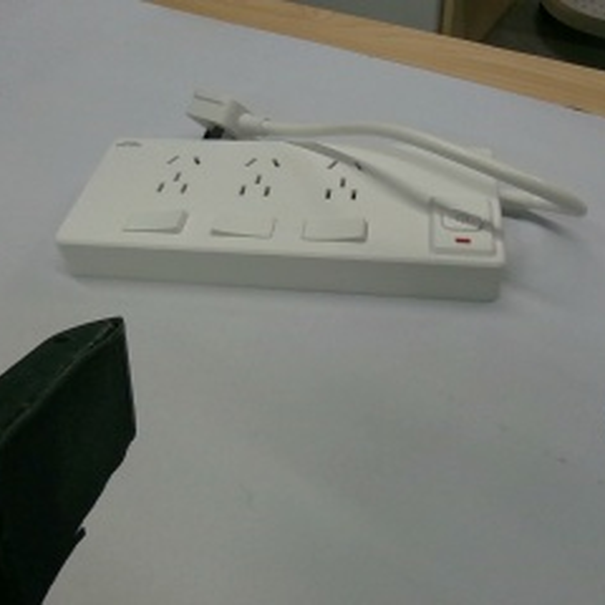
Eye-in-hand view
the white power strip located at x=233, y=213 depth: 27 centimetres
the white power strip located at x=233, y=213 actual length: 21 centimetres
